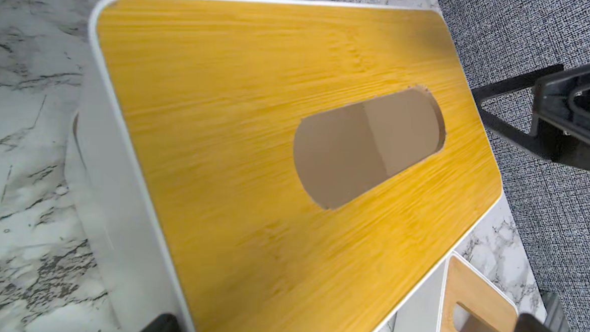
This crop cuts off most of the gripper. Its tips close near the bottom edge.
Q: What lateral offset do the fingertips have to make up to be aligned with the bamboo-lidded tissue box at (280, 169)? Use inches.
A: left by 0.8 inches
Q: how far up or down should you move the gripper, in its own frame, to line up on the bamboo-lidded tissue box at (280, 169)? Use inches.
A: up by 1.1 inches
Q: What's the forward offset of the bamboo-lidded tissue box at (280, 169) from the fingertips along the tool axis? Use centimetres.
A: 3.5 centimetres
